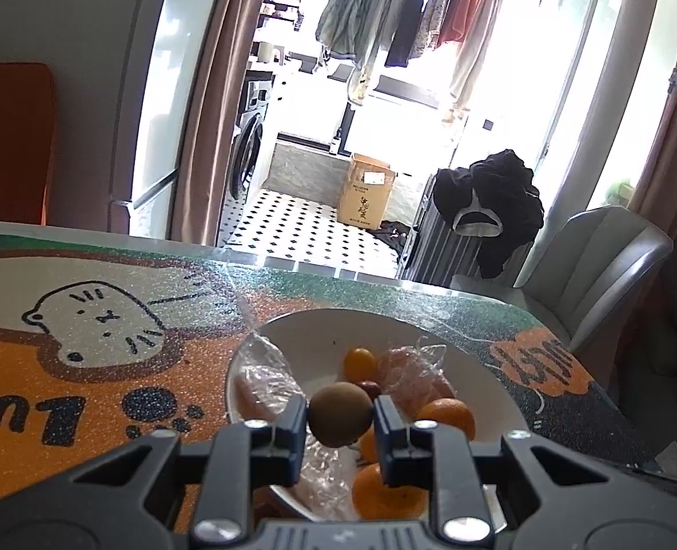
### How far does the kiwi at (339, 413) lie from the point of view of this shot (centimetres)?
14 centimeters.

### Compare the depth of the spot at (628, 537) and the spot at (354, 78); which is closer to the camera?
The spot at (628, 537).

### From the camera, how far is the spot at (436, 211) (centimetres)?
152 centimeters.

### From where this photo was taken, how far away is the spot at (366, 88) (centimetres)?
213 centimeters.

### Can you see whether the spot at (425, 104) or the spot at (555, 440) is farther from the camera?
The spot at (425, 104).

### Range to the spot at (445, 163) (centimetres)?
264 centimeters.

